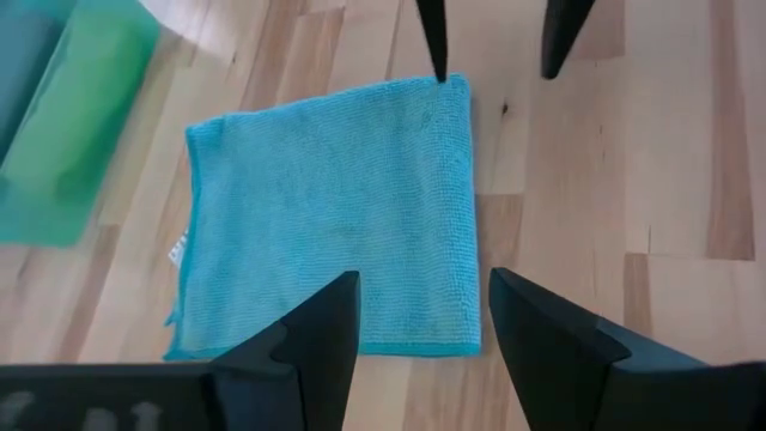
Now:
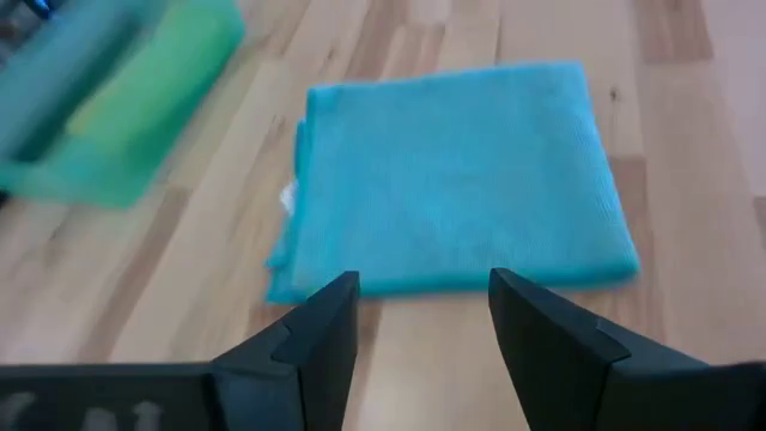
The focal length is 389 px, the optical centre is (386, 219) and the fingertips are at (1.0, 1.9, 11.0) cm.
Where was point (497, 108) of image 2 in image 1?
[371, 139]
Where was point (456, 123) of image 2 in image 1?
[332, 159]
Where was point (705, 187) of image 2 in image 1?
[580, 238]
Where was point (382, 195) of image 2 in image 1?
[260, 249]
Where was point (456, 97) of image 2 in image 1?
[332, 126]
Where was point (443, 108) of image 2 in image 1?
[320, 139]
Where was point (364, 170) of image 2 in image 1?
[245, 218]
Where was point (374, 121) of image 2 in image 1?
[255, 158]
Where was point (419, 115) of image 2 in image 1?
[297, 149]
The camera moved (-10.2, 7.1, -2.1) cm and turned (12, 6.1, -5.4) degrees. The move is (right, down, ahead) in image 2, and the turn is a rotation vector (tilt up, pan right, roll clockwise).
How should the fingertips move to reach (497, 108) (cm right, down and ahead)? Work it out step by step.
In image 1: (371, 139)
Lens distortion: small
Without the rotation = (371, 139) rotated by (-12, -6.1, 5.4) degrees = (334, 218)
Shift in x = 334 - 497 = -163 px
Pixels from centre = 334 - 386 = -52 px
Depth = (focal length * move right - pixels from centre * move ahead) / shift = (389 * (-10.2) - (-52) * (-2.1)) / (-163) = (-3967.8 - 109.2) / (-163) = -4077 / (-163) = 25.0 cm
Right of the camera = (x - centre x) * depth / focal length = (497 - 386) * 25.0 / 389 = 7.1 cm
Down from the camera = (y - centre y) * depth / focal length = (108 - 219) * 25.0 / 389 = -7.1 cm
From the fingertips = (right, down, depth) - fingertips = (7.1, -7.1, 25.0) - (1.0, 1.9, 11.0) = (6.1, -9.0, 14.0) cm
Would closing now pinch that exact spot? no
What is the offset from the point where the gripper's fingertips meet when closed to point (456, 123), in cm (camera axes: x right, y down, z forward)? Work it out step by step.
In image 1: (332, 159)
Lens distortion: small
Without the rotation = (332, 159) rotated by (-12, -6.1, 5.4) degrees = (292, 234)
Shift in x = 292 - 456 = -164 px
Pixels from centre = 292 - 386 = -94 px
Depth = (focal length * move right - pixels from centre * move ahead) / shift = (389 * (-10.2) - (-94) * (-2.1)) / (-164) = (-3967.8 - 197.4) / (-164) = -4165.2 / (-164) = 25.4 cm
Right of the camera = (x - centre x) * depth / focal length = (456 - 386) * 25.4 / 389 = 4.6 cm
Down from the camera = (y - centre y) * depth / focal length = (123 - 219) * 25.4 / 389 = -6.3 cm
From the fingertips = (right, down, depth) - fingertips = (4.6, -6.3, 25.4) - (1.0, 1.9, 11.0) = (3.6, -8.2, 14.4) cm
Would closing now pinch that exact spot? no
